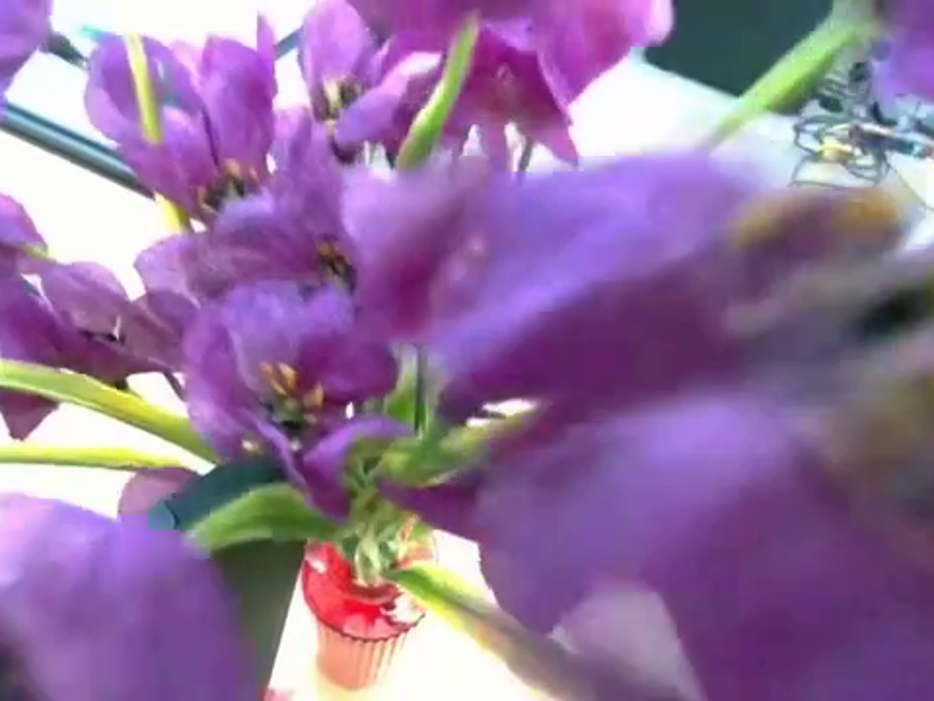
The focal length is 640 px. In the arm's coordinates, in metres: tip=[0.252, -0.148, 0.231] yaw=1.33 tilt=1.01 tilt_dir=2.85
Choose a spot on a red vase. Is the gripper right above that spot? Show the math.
Red vase: pixel (353, 664)
Spot straight below the gripper: (410, 682)
Error right in the image ≈ -0.026 m
Error up in the image ≈ 0.001 m
Image right, in the arm's axes = (cos(yaw), sin(yaw)) = (cos(1.33), sin(1.33)) = (0.238, 0.971)
Image up, in the arm's axes = (-sin(yaw), cos(yaw)) = (-0.971, 0.238)
Move = error right · image right + error up · image up = -0.026 · (0.238, 0.971) + 0.001 · (-0.971, 0.238) = (-0.007, -0.025) m
New position = tip + move = (0.252, -0.148) + (-0.007, -0.025) = (0.245, -0.173) m
Distance to move = √((-0.007)² + (-0.025)²) = 0.026 m
Lined up (within 0.02 m)? 0.026 ≥ 0.02, so no
